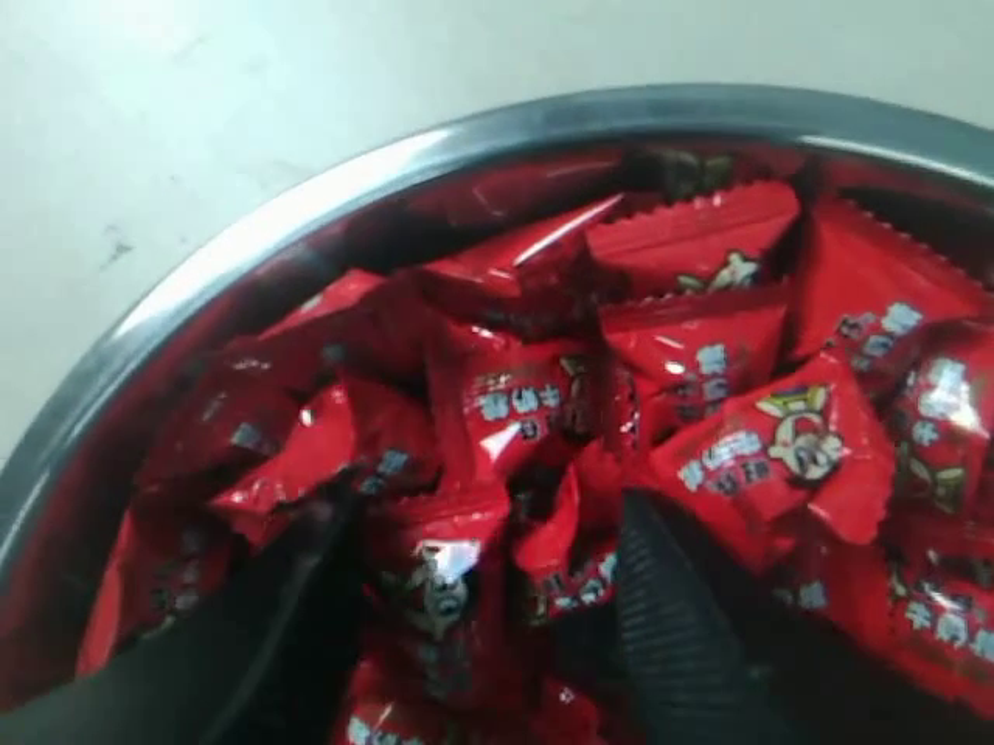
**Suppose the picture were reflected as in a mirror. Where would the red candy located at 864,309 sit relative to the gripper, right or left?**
Left.

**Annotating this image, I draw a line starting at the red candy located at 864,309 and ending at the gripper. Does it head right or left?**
Left.

